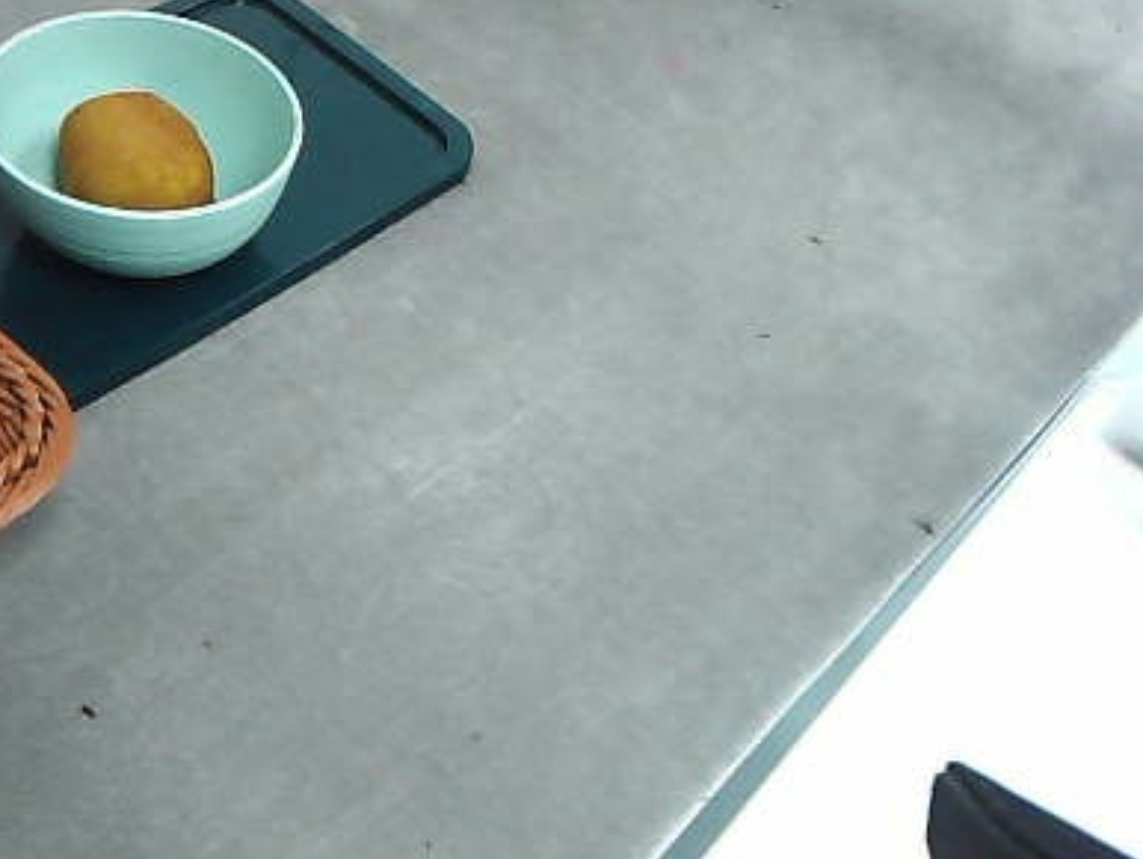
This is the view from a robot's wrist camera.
The width across the golden oval fruit at column 134, row 146 works out to 0.056 m.
From where the picture was taken, the golden oval fruit at column 134, row 146 is about 0.500 m away.
